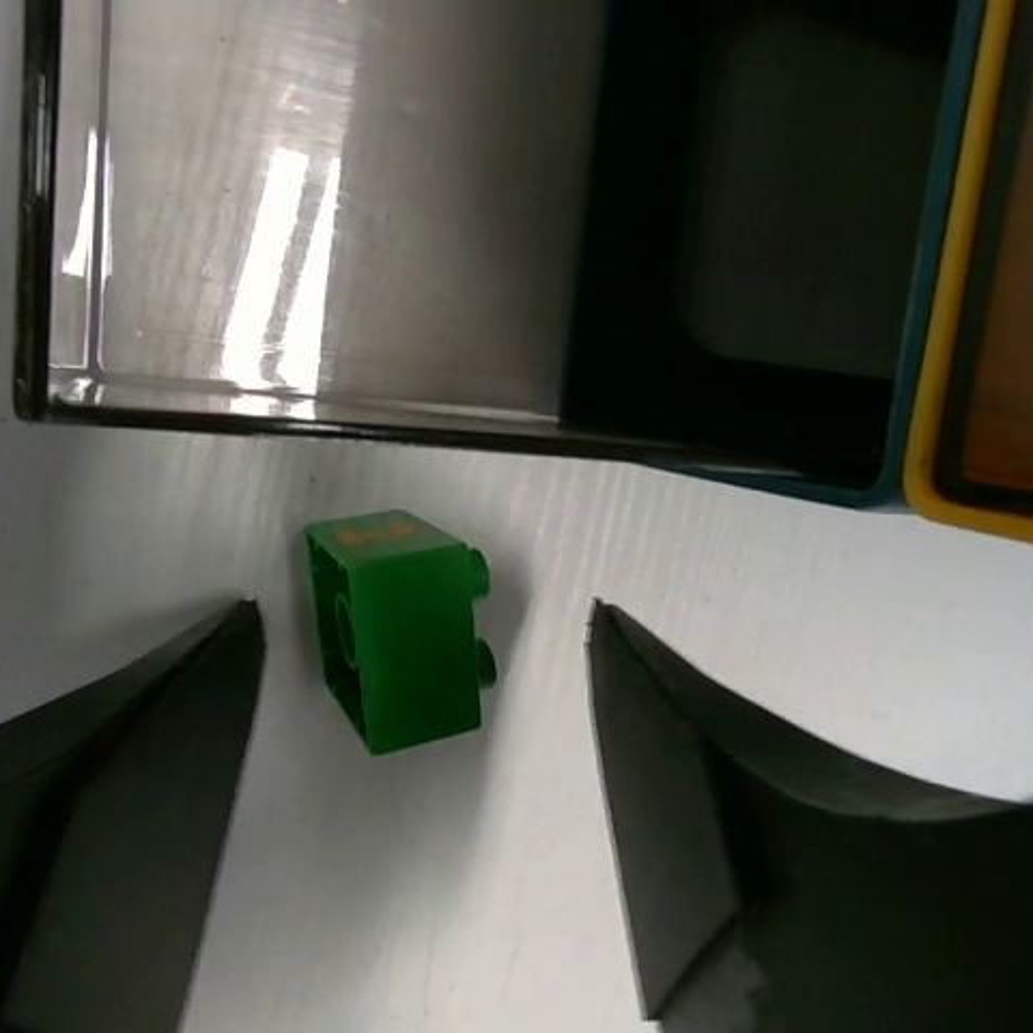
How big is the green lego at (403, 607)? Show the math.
Physical size ≈ 3.9 cm
Edges: (389, 513), (425, 741)
Size in the image = √((425 - 389)² + (741 - 513)²) = 231 px
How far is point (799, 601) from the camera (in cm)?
19.9
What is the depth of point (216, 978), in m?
0.16
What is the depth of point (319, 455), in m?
0.15
